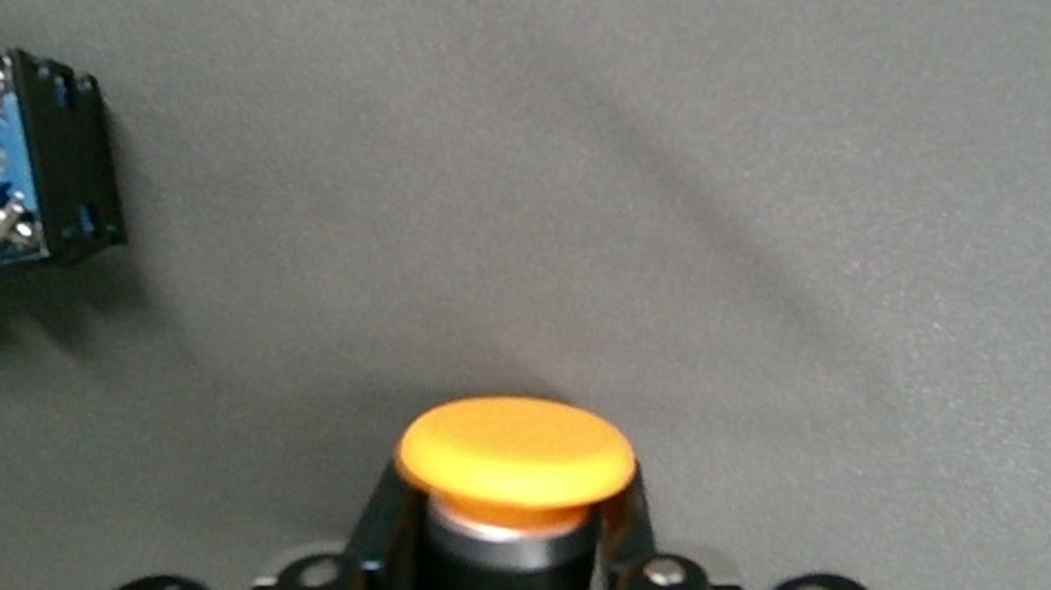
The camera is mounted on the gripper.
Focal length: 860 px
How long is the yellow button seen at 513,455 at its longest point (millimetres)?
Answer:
Approximately 38 millimetres.
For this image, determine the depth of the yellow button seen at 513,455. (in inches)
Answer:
Approximately 5.3 inches.
